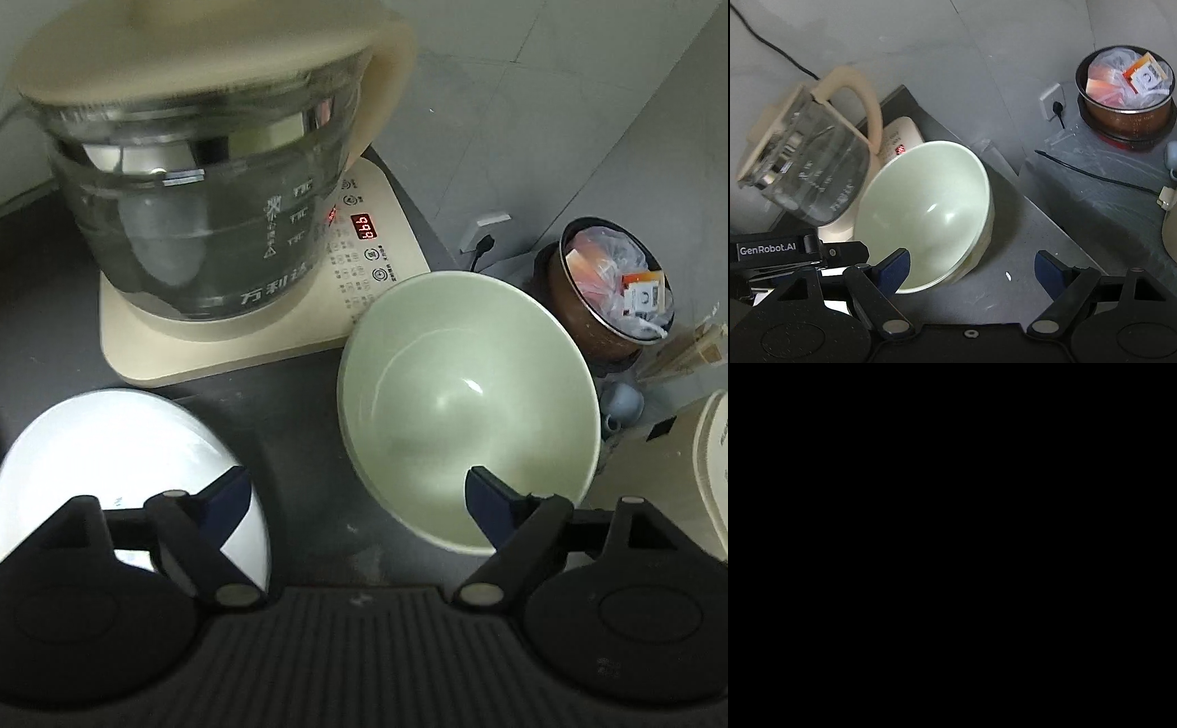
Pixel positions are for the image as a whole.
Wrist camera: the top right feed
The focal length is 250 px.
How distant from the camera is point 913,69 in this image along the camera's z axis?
0.428m

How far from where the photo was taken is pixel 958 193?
0.260 meters

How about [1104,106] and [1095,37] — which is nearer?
[1104,106]

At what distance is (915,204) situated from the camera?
277 millimetres

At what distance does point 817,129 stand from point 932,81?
0.894ft

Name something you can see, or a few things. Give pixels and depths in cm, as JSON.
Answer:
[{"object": "green bowl", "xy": [926, 212], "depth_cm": 27.8}, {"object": "copper pot", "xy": [1128, 122], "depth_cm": 39.5}]

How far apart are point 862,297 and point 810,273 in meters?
0.027

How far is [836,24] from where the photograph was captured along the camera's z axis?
31.1cm

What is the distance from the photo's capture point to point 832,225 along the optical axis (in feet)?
1.023

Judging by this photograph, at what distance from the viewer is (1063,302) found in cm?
6.2

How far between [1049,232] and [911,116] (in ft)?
1.025

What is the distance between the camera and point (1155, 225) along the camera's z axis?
35.6 centimetres

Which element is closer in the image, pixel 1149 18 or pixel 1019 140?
pixel 1149 18

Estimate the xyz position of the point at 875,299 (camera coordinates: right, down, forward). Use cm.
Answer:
(-2.4, 3.5, 6.6)

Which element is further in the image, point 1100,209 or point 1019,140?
point 1019,140

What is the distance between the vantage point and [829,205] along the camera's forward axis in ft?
0.928

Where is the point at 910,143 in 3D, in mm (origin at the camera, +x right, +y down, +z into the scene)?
(-62, -55, 355)

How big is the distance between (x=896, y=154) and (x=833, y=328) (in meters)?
0.321
